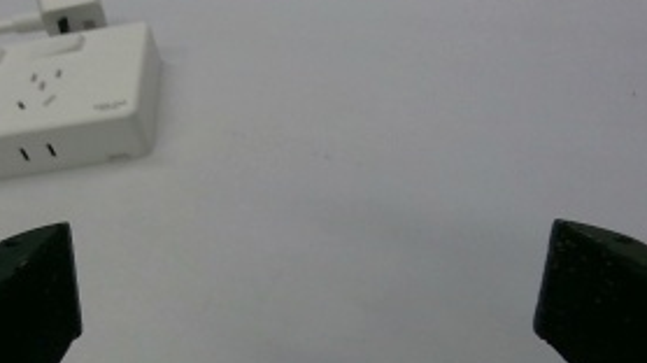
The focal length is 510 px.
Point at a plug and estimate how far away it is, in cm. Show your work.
Position in the image: (68, 3)
Endpoints: (40, 14), (99, 2)
Size in pixels = sqrt((99 - 40)^2 + (14 - 2)^2) = 60 px
Physical size ≈ 3.4 cm
Distance from the camera = focal length * physical size / size in pixels = 510 * 3.4 / 60 = 28.9 cm
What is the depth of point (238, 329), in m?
0.166
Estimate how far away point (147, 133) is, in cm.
23.3
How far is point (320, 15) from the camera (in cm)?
30.5
